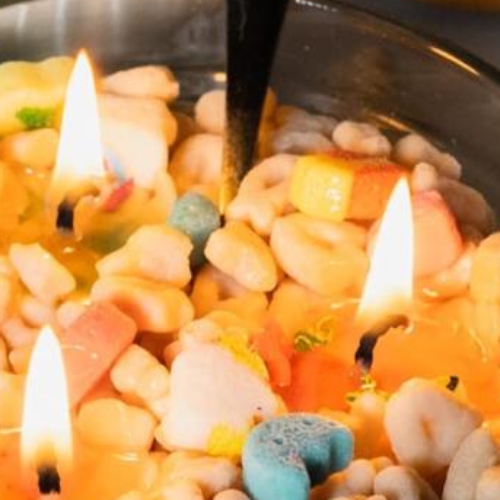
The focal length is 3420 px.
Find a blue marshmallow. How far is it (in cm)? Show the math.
Location: (293, 459)
Endpoints: (248, 491), (341, 424)
Apparent size = √((341 − 248)² + (491 − 424)²) = 115 px
True size ≈ 1.7 cm
Distance = focal length × true size / apparent size = 3420 × 1.7 / 115 = 50.6 cm
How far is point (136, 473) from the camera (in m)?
0.529
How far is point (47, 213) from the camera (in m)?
0.577
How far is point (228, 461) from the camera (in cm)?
52.0
